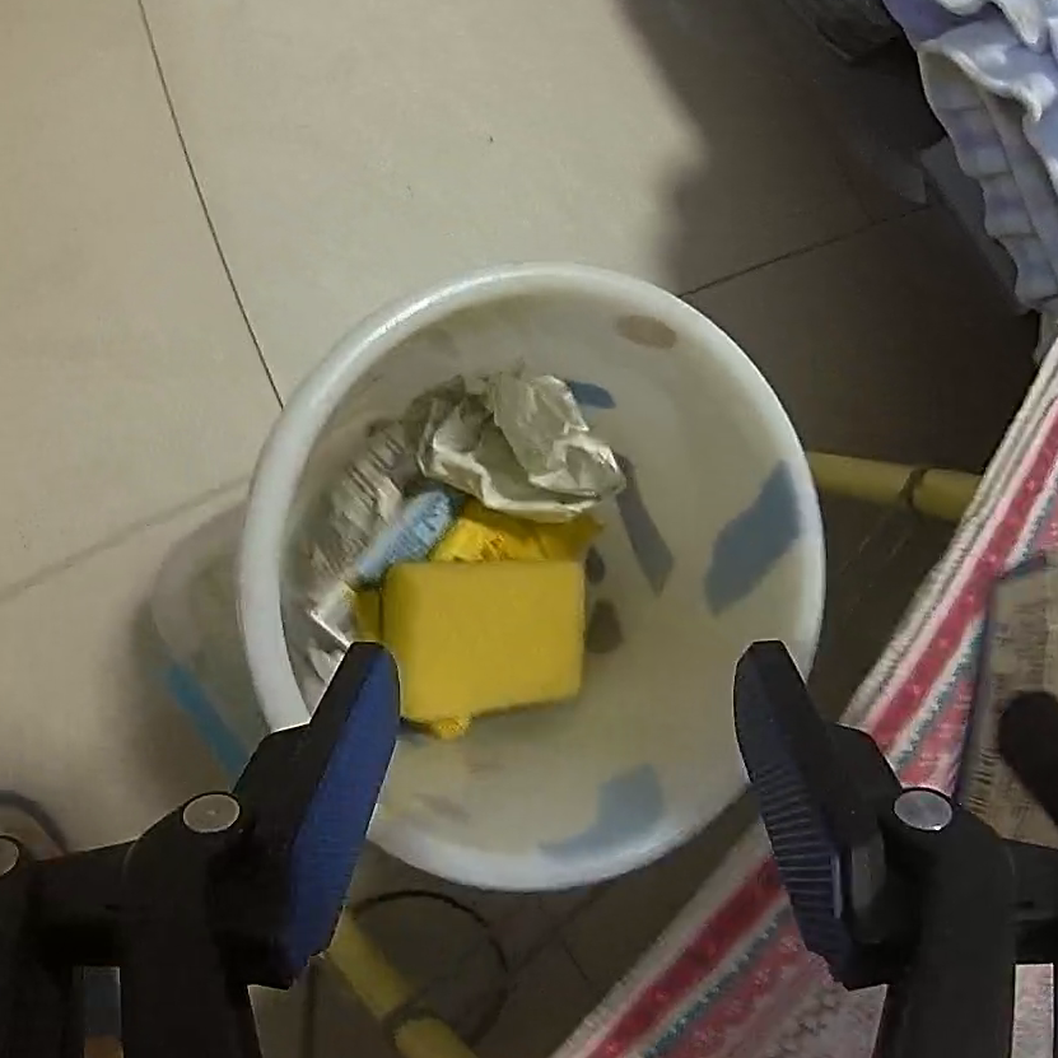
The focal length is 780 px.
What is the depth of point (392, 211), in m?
0.545
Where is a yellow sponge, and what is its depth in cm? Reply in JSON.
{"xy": [478, 638], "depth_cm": 30.2}
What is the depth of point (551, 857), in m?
0.217
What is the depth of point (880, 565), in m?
0.692
